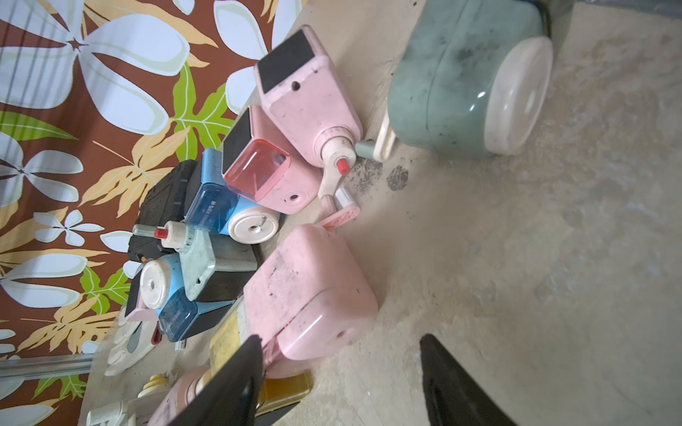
Q: Now find how far the surface at 264,123 is from the pink sharpener at 306,291. Use cm. Digits only.
A: 13
Q: what depth is the pink sharpener at 306,291 at
Use cm. Digits only.
A: 14
Q: Where along the depth axis is the surface at 338,394, counting from the camera in cm? Digits only.
A: 17
Q: How far does the surface at 253,26 lie from the point of view of this shot in cm? Digits only.
A: 40
